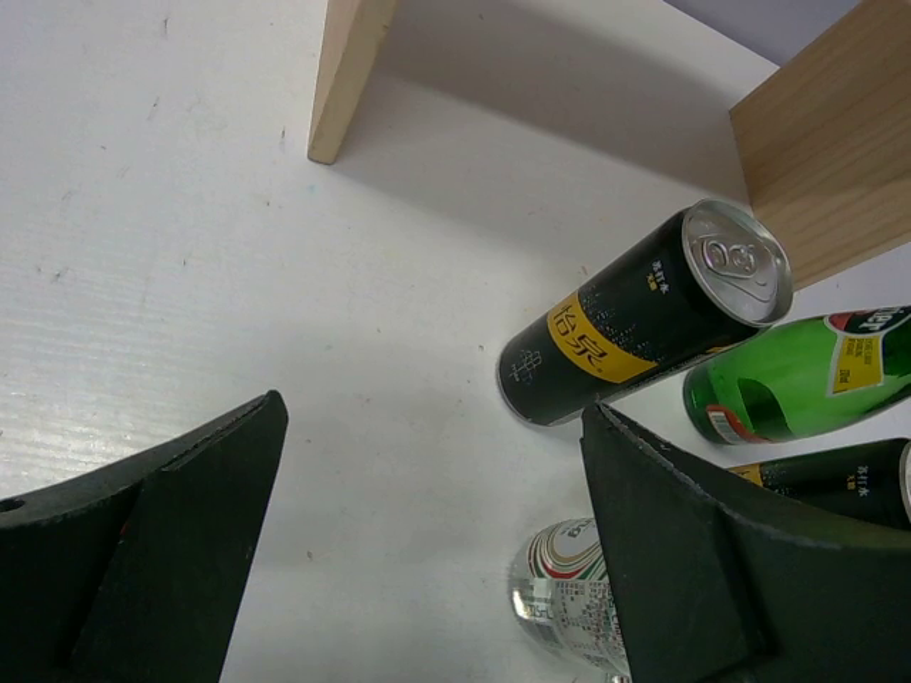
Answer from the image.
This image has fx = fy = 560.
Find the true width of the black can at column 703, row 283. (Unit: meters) about 0.05 meters
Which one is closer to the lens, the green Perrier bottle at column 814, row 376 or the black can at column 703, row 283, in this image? the black can
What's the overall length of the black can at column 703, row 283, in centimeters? about 15 centimeters
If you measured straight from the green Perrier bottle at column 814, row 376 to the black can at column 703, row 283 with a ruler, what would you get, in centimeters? about 15 centimeters
